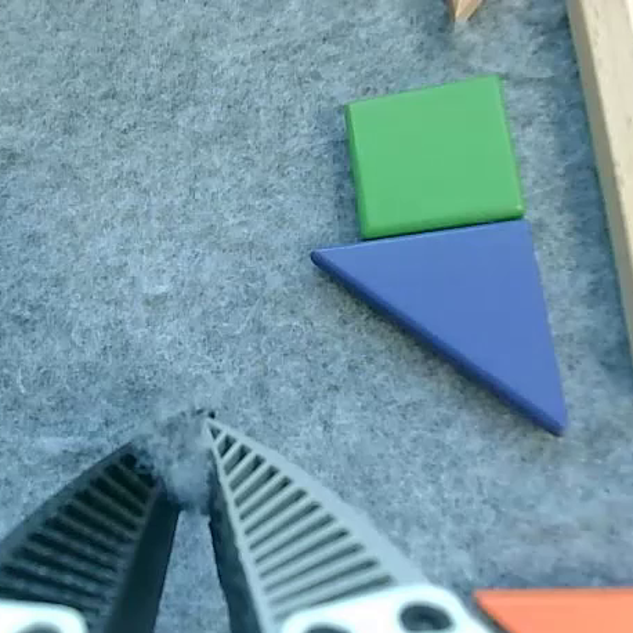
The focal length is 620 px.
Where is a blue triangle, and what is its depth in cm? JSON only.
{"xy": [463, 286], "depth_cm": 13.3}
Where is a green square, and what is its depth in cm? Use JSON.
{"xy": [433, 151], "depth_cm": 14.0}
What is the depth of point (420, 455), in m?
0.138
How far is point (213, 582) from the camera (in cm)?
14.1
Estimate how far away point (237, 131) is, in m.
0.165
